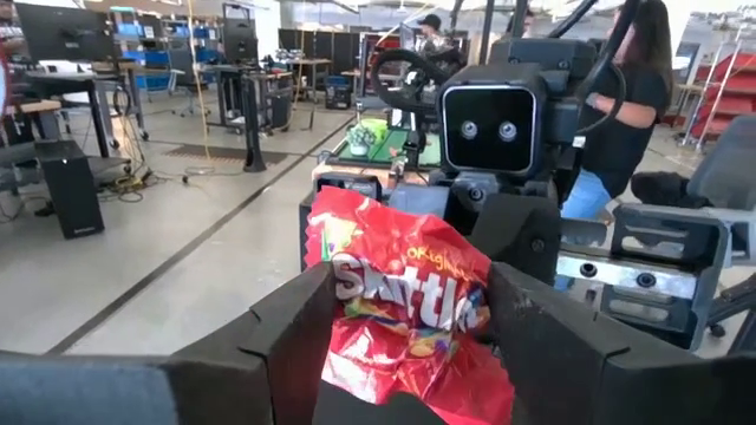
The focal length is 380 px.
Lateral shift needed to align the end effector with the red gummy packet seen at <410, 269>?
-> left by 2 millimetres
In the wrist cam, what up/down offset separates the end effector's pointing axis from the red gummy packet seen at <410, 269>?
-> up by 7 millimetres
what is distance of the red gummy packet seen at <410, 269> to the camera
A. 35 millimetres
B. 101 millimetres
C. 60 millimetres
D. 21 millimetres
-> B
